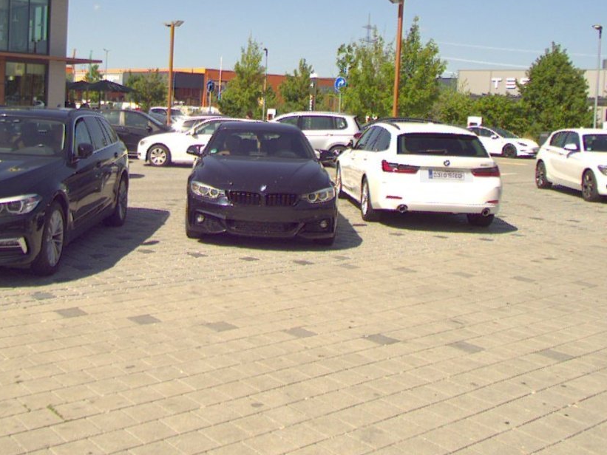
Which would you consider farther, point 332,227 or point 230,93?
point 230,93

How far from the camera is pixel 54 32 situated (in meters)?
40.4

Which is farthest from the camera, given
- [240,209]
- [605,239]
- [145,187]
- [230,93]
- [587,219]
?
[230,93]

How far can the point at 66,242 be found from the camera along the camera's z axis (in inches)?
264

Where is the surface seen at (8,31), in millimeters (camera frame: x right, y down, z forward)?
(-16508, -10537, 38478)

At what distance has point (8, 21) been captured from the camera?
38314 millimetres

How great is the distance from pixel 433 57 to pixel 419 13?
1780 mm

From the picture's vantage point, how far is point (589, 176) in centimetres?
1627

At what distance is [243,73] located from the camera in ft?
118

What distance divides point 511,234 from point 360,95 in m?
20.6

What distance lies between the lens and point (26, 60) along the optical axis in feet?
129

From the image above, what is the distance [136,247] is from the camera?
310 inches

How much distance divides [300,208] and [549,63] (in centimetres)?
3861

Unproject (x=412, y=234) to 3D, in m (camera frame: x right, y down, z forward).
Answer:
(1.39, 0.06, 10.14)

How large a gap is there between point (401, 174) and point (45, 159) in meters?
5.24

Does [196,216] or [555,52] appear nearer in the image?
[196,216]

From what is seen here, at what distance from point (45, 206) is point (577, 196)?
42.3 ft

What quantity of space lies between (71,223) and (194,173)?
200 cm

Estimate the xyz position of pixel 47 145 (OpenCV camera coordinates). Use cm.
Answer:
(-266, -81, 733)

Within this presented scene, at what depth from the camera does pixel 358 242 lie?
9247 millimetres

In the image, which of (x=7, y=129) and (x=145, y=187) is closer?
(x=7, y=129)

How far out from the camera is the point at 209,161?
883cm

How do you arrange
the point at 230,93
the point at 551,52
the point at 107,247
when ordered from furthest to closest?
the point at 551,52 → the point at 230,93 → the point at 107,247
